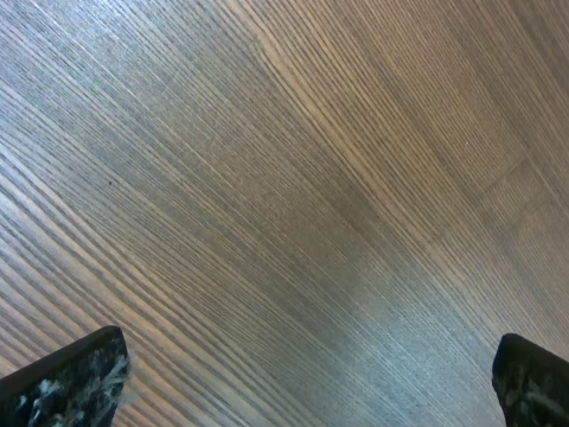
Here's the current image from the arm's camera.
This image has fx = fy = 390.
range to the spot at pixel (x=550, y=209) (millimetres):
258
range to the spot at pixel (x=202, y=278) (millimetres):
224
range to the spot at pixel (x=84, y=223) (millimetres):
207
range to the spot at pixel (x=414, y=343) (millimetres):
261
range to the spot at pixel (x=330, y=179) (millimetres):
225
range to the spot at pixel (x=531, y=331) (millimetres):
279
